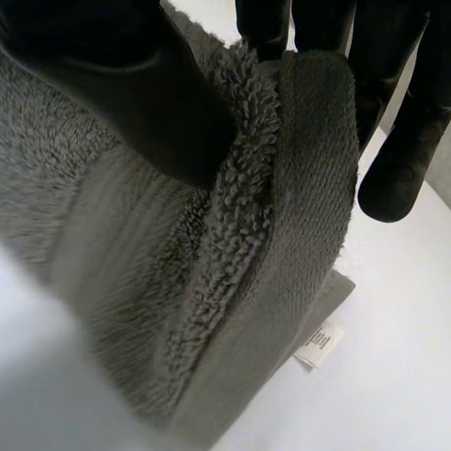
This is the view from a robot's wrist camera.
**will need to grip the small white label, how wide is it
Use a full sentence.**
A grasp on the small white label requires a jaw opening of about 0.7 in.

